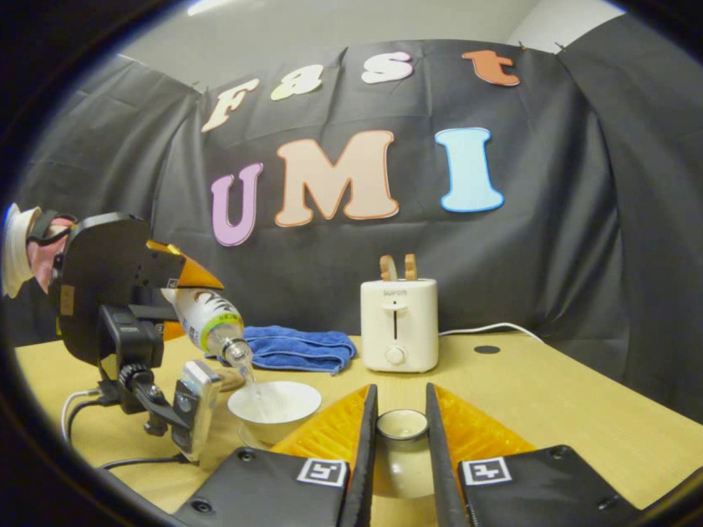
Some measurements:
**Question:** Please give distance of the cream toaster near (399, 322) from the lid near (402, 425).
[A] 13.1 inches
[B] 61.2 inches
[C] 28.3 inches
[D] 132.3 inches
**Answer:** A

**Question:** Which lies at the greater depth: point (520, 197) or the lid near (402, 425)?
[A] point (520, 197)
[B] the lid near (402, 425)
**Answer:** A

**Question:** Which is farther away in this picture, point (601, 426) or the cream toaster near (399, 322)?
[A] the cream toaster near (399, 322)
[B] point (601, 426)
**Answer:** A

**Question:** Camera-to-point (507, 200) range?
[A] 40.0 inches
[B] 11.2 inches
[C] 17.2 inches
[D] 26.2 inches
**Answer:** D

